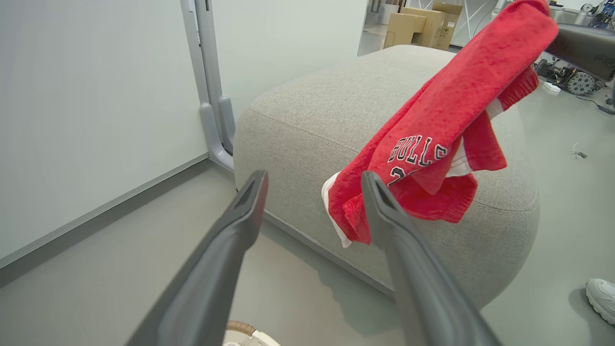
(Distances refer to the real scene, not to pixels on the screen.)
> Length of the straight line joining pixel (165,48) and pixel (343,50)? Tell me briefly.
About 35.6 in apart.
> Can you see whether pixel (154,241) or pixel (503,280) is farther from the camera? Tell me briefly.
Probably pixel (154,241).
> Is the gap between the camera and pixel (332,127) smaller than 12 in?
no
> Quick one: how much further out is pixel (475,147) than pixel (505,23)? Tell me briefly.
Roughly 1.9 in farther from the camera.
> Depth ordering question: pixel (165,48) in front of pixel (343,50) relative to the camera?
yes
